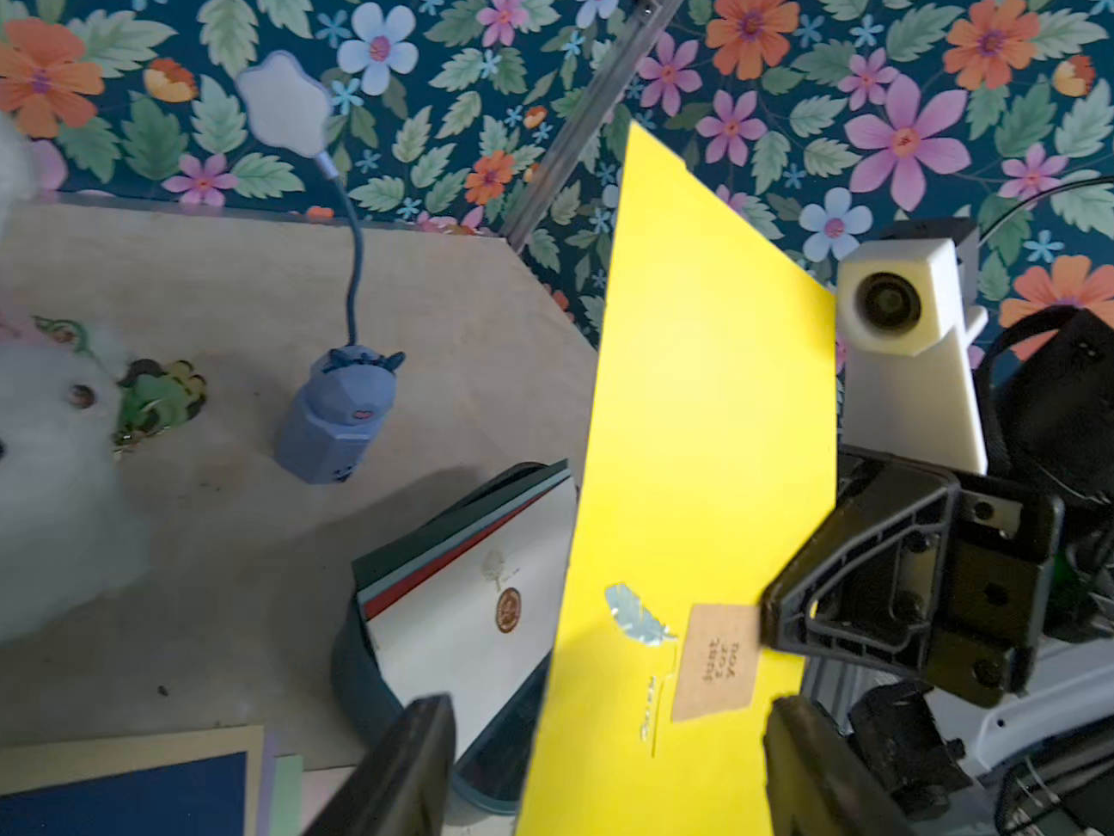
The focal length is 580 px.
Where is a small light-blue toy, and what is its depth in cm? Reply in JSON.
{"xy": [345, 399], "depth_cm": 39.0}
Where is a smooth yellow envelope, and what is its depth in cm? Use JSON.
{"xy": [711, 431], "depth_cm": 14.8}
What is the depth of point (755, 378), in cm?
16.2
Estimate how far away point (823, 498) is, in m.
0.180
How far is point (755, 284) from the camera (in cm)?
16.5
